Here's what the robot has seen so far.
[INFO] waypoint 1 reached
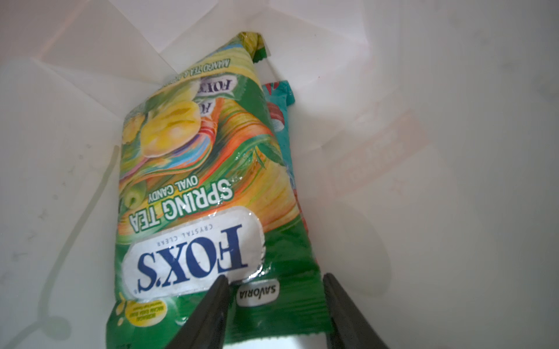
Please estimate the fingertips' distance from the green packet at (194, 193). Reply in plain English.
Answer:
approx 60 mm
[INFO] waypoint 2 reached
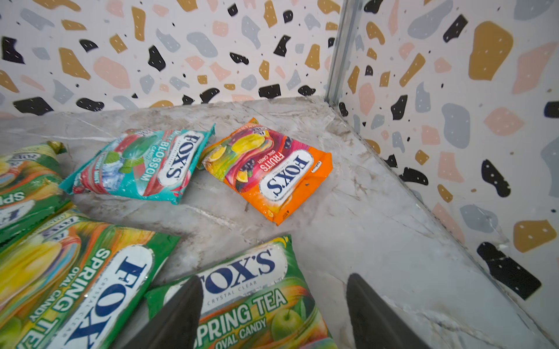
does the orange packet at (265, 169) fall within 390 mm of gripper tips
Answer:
yes
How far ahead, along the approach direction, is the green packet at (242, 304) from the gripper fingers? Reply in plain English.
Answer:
29 mm more.
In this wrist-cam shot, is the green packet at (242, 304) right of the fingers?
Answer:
no
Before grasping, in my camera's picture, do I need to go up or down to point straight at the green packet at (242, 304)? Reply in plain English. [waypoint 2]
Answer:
Nudge it down.
